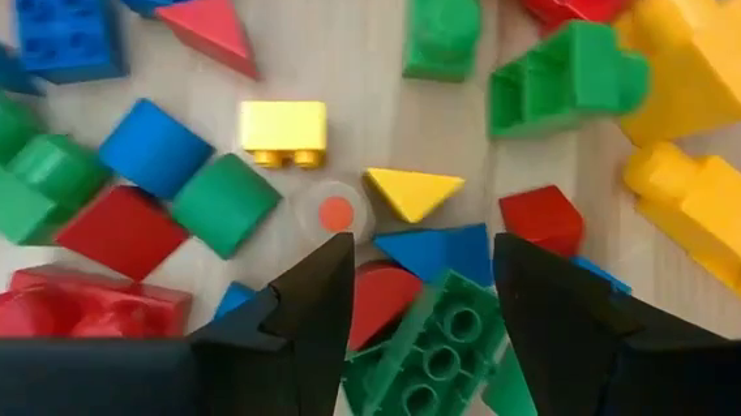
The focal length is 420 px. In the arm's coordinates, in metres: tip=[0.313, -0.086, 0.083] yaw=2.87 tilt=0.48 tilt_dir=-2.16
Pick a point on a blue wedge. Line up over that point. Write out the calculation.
Blue wedge: pixel (436, 252)
Spot straight below the gripper: (385, 249)
Gap right in the picture ≈ 0.021 m
Gap up in the picture ≈ -0.001 m
Picture right, in the arm's axes = (cos(yaw), sin(yaw)) = (cos(2.87), sin(2.87)) = (-0.963, 0.268)
Picture up, in the arm's axes = (-sin(yaw), cos(yaw)) = (-0.268, -0.963)
Move = gap right × picture right + gap up × picture up = 0.021 × (-0.963, 0.268) + (-0.001) × (-0.268, -0.963) = (-0.020, 0.007) m
Target = tip + move = (0.313, -0.086) + (-0.020, 0.007) = (0.293, -0.079) m
Distance to move = √((-0.020)² + 0.007²) = 0.021 m
Lined up to begin with (within 0.02 m)? 0.021 ≥ 0.02, so no
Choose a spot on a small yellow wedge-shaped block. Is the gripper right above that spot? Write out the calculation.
Small yellow wedge-shaped block: pixel (412, 191)
Spot straight below the gripper: (385, 249)
Gap right in the picture ≈ 0.011 m
Gap up in the picture ≈ 0.024 m
Picture right, in the arm's axes = (cos(yaw), sin(yaw)) = (cos(2.87), sin(2.87)) = (-0.963, 0.268)
Picture up, in the arm's axes = (-sin(yaw), cos(yaw)) = (-0.268, -0.963)
Move = gap right × picture right + gap up × picture up = 0.011 × (-0.963, 0.268) + 0.024 × (-0.268, -0.963) = (-0.017, -0.020) m
Target = tip + move = (0.313, -0.086) + (-0.017, -0.020) = (0.296, -0.106) m
Distance to move = √((-0.017)² + (-0.020)²) = 0.026 m
Lined up (within 0.02 m)? 0.026 ≥ 0.02, so no
